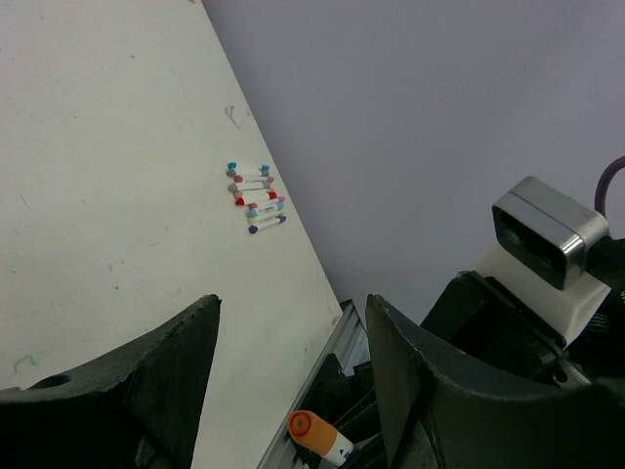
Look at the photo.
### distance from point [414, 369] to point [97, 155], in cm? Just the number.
40.4

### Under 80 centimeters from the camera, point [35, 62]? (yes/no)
yes

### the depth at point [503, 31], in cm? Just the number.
64.8

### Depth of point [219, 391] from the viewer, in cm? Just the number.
41.9

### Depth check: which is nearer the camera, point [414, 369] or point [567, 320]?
point [414, 369]

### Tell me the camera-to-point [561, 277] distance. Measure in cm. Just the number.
17.0

